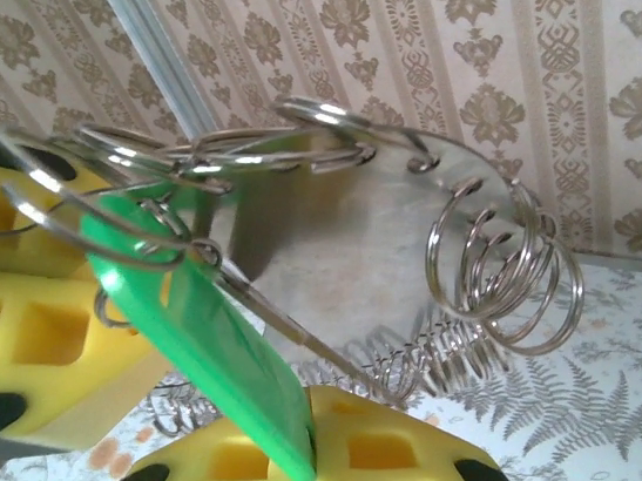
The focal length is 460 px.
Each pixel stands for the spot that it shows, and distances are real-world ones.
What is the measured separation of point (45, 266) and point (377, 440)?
62mm

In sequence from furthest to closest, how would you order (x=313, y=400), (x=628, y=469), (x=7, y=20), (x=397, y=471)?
(x=7, y=20) → (x=628, y=469) → (x=313, y=400) → (x=397, y=471)

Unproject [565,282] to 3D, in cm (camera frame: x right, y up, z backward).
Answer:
(25.3, -4.3, -48.2)

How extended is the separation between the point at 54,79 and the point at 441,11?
1.744 ft

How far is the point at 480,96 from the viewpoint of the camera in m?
0.481

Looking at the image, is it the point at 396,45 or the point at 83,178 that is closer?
the point at 83,178

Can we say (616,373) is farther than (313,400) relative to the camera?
Yes

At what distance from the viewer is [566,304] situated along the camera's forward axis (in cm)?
46.2

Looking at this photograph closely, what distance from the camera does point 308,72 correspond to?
59.6 centimetres

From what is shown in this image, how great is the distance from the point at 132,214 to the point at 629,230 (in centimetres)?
54.2

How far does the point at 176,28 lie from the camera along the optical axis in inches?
27.05

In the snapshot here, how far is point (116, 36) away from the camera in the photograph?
686 millimetres

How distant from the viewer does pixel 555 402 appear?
0.392 metres

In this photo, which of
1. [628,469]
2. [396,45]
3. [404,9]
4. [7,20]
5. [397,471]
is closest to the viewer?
[397,471]

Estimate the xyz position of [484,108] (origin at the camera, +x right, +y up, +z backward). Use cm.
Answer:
(17.2, 13.9, -48.6)

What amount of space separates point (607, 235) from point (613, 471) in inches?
9.97

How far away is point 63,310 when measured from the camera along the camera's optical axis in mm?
75

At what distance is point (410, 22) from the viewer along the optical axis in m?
0.472

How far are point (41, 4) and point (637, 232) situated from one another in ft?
2.587

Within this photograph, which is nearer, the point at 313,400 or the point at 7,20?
the point at 313,400

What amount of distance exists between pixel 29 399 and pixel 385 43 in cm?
51.3

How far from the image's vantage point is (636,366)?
15.38 inches

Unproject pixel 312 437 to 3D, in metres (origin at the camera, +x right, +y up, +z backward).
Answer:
(-0.001, -0.030, -0.069)
